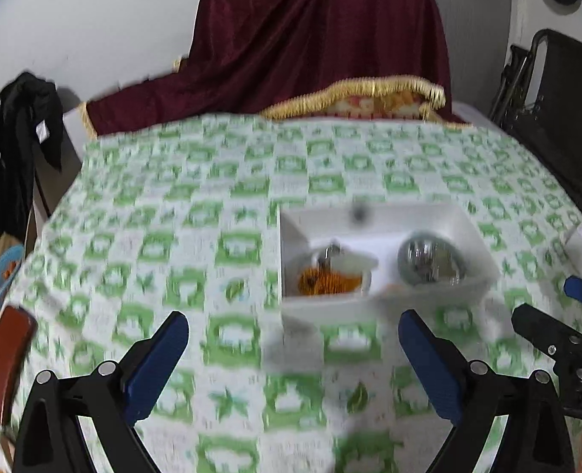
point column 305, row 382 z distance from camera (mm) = 167
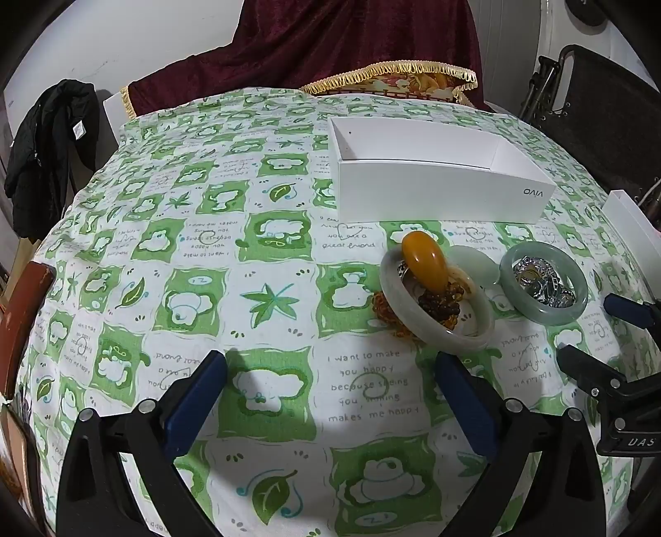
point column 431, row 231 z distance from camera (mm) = 164
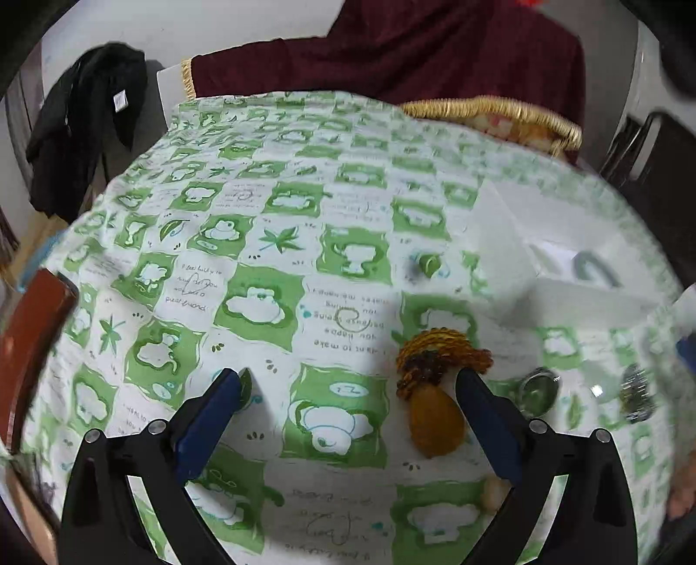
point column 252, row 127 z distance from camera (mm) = 308
